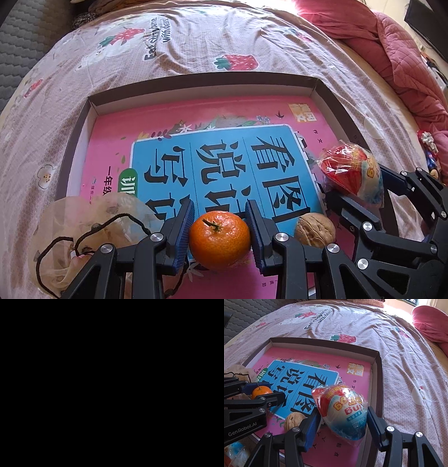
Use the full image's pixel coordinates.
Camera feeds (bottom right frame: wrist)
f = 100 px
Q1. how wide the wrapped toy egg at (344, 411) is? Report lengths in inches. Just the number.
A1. 1.9

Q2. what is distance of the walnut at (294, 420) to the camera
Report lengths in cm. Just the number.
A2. 10.5

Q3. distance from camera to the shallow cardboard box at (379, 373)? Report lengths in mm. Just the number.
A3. 170

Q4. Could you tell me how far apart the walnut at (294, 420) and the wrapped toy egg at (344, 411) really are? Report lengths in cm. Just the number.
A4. 6.4

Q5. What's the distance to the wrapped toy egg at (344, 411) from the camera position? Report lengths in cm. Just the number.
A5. 9.3

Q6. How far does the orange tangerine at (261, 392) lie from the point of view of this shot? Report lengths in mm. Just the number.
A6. 113

